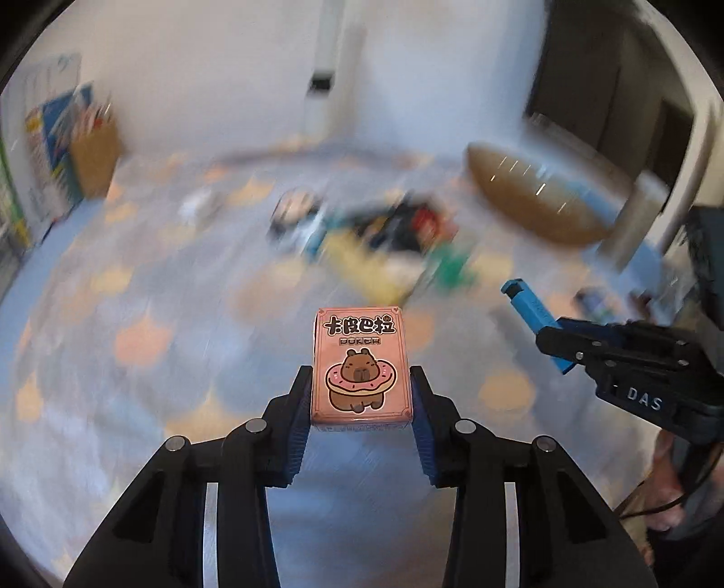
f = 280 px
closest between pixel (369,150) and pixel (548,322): pixel (548,322)
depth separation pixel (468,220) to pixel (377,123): 85 mm
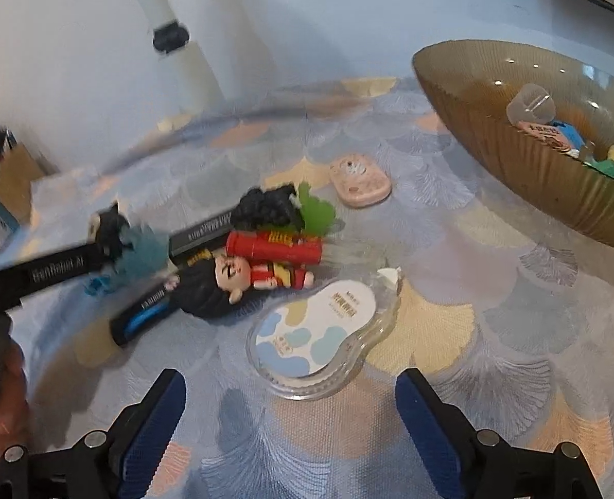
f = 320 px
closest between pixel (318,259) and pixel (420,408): pixel (420,408)
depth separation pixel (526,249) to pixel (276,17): 137 mm
